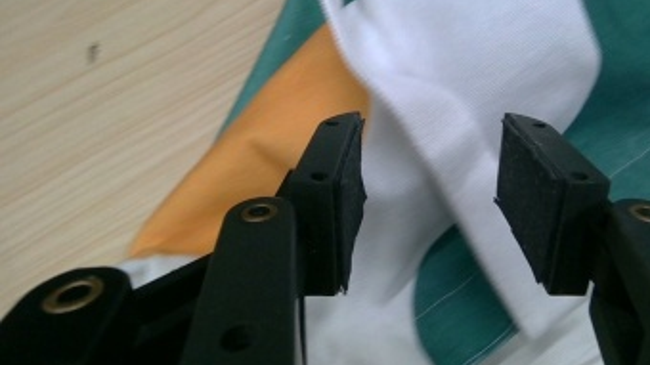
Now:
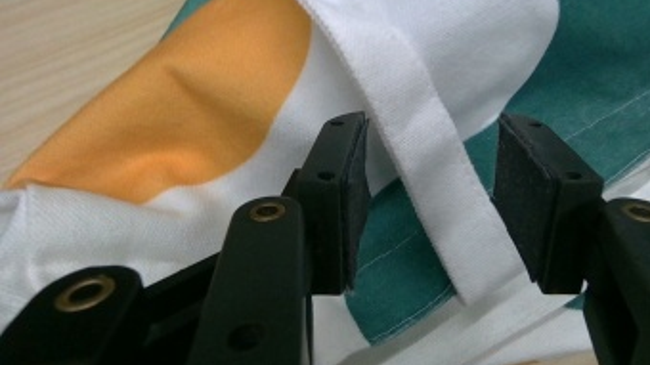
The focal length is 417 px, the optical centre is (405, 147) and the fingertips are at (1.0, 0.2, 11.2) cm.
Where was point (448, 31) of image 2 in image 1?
[495, 90]
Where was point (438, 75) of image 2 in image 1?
[489, 131]
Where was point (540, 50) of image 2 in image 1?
[583, 94]
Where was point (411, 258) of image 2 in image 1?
[474, 298]
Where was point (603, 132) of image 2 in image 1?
out of view
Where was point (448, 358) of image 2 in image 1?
out of view
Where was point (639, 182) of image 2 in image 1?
out of view
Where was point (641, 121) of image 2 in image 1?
out of view
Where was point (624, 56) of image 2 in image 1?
out of view
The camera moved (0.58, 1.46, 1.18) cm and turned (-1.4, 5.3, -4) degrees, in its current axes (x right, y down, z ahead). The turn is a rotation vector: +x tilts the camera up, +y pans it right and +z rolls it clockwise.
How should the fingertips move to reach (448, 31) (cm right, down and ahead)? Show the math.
Same point in image 1: (495, 90)
Lens distortion: small
With the camera's turn undone = (495, 90) rotated by (1.4, -5.3, 4) degrees = (460, 86)
Shift in y = 86 − 31 = 55 px
Pixels from centre = 86 − 147 = -61 px
Depth = (focal length × move down − pixels from centre × move ahead) ÷ shift = (417 × 1.46 − (-61) × 1.18) ÷ 55 = (608.82 − (-71.98)) ÷ 55 = 680.8 ÷ 55 = 12.4 cm
Right of the camera = (x − centre x) × depth ÷ focal length = (448 − 405) × 12.4 ÷ 417 = 1.3 cm
Down from the camera = (y − centre y) × depth ÷ focal length = (31 − 147) × 12.4 ÷ 417 = -3.4 cm
From the fingertips = (right, down, depth) − fingertips = (1.3, -3.4, 12.4) − (1.0, 0.2, 11.2) = (0.3, -3.6, 1.2) cm
Between the fingers? no
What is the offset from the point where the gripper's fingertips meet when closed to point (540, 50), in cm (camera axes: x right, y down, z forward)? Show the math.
Same point in image 1: (583, 94)
Lens distortion: small
With the camera's turn undone = (583, 94) rotated by (1.4, -5.3, 4) degrees = (543, 96)
Shift in y = 96 − 50 = 46 px
Pixels from centre = 96 − 147 = -51 px
Depth = (focal length × move down − pixels from centre × move ahead) ÷ shift = (417 × 1.46 − (-51) × 1.18) ÷ 46 = (608.82 − (-60.18)) ÷ 46 = 669 ÷ 46 = 14.5 cm
Right of the camera = (x − centre x) × depth ÷ focal length = (540 − 405) × 14.5 ÷ 417 = 4.7 cm
Down from the camera = (y − centre y) × depth ÷ focal length = (50 − 147) × 14.5 ÷ 417 = -3.4 cm
From the fingertips = (right, down, depth) − fingertips = (4.7, -3.4, 14.5) − (1.0, 0.2, 11.2) = (3.7, -3.6, 3.3) cm
Between the fingers? no
